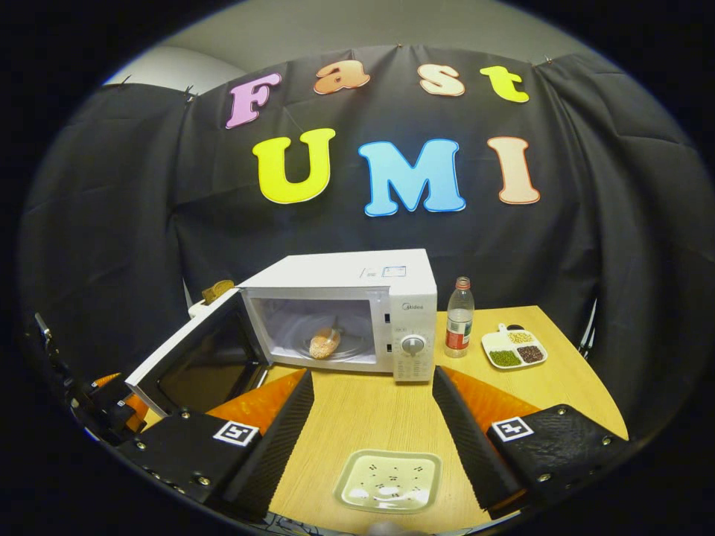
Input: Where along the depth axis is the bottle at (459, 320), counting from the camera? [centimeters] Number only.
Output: 48.5
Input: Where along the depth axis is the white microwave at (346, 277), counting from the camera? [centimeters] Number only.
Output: 47.1
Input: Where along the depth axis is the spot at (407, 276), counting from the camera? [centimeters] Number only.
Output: 44.4
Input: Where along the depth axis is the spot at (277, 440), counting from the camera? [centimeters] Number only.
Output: 7.0
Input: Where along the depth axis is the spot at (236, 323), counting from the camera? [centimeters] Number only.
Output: 42.6
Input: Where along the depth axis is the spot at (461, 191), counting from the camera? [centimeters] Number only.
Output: 71.8
